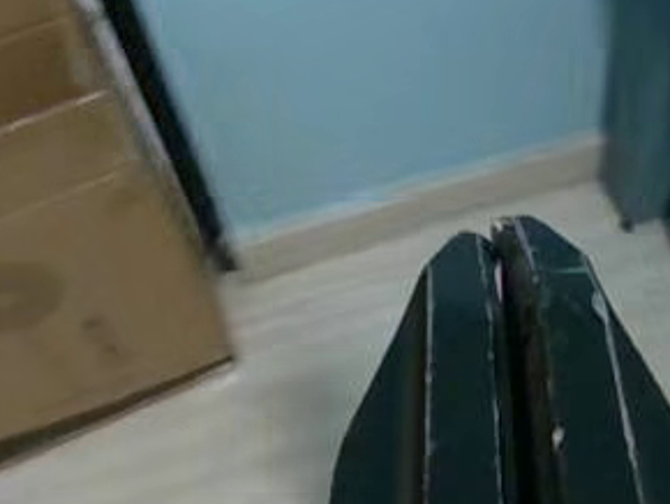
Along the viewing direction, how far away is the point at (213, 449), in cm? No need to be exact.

89 cm

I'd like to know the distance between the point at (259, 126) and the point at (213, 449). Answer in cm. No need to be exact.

30 cm

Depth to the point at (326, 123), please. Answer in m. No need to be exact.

0.84 m

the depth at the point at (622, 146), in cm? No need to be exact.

89 cm

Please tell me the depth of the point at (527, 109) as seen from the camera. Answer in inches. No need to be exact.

35 in

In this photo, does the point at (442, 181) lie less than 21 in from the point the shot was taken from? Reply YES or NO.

NO

